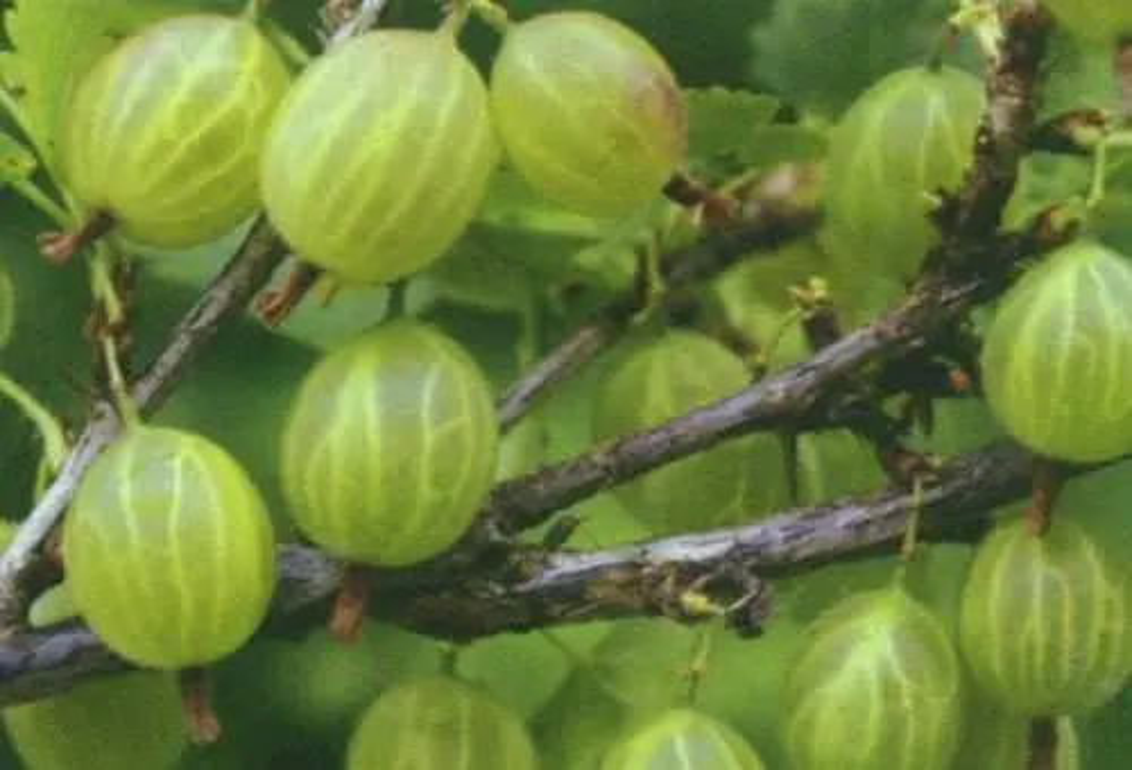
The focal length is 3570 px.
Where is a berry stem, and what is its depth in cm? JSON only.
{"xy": [118, 386], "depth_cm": 29.4}
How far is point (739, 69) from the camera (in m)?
0.347
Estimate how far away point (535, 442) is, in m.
0.328
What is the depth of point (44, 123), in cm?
30.8
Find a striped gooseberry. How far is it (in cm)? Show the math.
Location: (381, 155)
Endpoints: (318, 266), (449, 35)
Apparent size = √((449 − 318)² + (266 − 35)²) = 266 px
True size ≈ 2.1 cm
Distance from the camera = focal length × true size / apparent size = 3570 × 2.1 / 266 = 28.2 cm
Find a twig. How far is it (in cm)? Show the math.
Location: (750, 401)
Endpoints: (474, 537), (1040, 247)
Apparent size = √((1040 − 474)² + (537 − 247)²) = 636 px
True size ≈ 5.4 cm
Distance from the camera = focal length × true size / apparent size = 3570 × 5.4 / 636 = 30.3 cm
